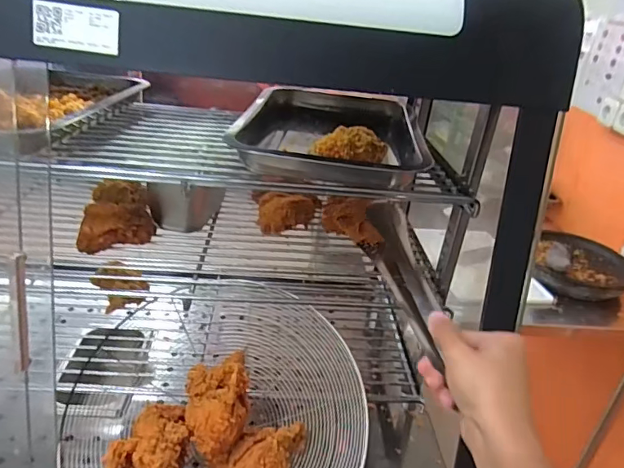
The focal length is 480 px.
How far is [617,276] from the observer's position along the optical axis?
1.249 meters

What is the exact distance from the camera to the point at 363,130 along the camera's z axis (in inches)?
21.65

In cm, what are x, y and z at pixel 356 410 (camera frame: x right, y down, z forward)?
(4.3, 17.1, 47.0)

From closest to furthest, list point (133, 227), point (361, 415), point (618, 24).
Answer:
point (361, 415) < point (133, 227) < point (618, 24)

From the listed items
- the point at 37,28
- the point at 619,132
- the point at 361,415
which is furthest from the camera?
the point at 619,132

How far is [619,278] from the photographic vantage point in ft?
4.089

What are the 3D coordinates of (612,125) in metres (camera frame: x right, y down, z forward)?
(0.899, -0.325, 1.446)

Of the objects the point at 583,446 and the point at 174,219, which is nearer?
the point at 174,219

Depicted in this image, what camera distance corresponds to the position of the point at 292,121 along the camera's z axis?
66.6 cm

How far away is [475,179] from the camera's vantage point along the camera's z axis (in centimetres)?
49.9

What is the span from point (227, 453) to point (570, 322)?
0.978 metres

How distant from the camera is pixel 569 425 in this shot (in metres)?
1.465

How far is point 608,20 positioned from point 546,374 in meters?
1.195

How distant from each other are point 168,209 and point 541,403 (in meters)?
1.410

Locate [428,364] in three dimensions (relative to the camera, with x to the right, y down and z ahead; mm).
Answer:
(96, 108, 399)

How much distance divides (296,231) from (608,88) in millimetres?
1435

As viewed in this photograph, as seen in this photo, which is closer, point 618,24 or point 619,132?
point 619,132

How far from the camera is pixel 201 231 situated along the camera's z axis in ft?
2.039

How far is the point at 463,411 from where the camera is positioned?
338 millimetres

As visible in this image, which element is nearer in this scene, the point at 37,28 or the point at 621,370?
the point at 37,28

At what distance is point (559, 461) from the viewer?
1485 millimetres

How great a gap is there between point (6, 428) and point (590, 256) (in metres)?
1.379

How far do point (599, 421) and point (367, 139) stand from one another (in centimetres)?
132.9
